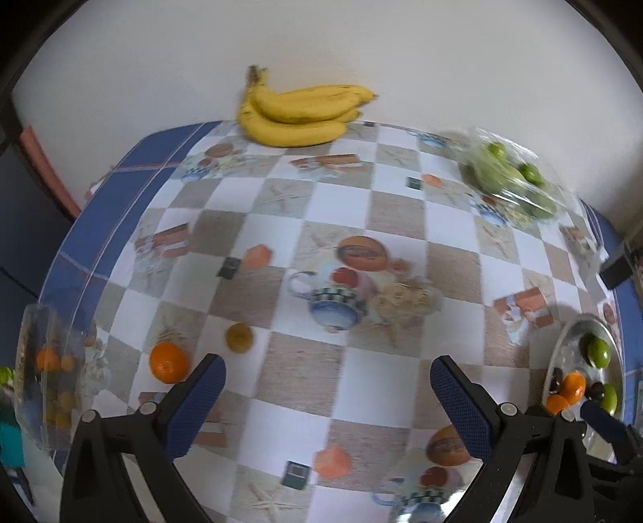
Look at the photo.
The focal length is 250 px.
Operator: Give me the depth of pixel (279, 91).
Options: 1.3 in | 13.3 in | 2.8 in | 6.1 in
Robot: 13.3 in
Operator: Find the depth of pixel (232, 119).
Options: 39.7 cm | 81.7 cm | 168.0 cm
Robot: 39.7 cm
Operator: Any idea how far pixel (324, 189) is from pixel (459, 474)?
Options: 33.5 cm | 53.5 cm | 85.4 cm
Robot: 33.5 cm
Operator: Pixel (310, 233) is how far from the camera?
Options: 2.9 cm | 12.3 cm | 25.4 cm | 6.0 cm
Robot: 25.4 cm
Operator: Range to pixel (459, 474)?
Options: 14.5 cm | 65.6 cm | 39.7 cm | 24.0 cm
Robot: 14.5 cm
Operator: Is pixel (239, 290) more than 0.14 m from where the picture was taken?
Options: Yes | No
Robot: Yes
